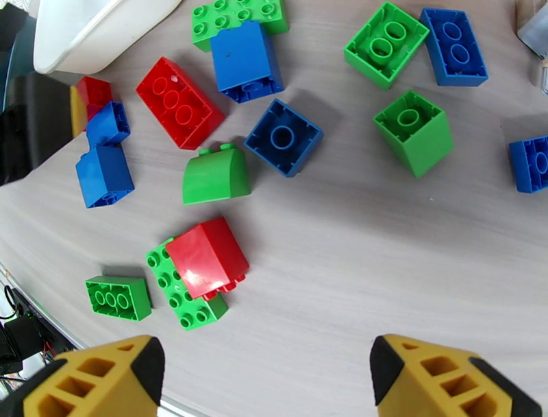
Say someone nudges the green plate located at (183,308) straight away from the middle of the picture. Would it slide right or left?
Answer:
left
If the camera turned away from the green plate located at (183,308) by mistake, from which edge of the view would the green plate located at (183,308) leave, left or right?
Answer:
left
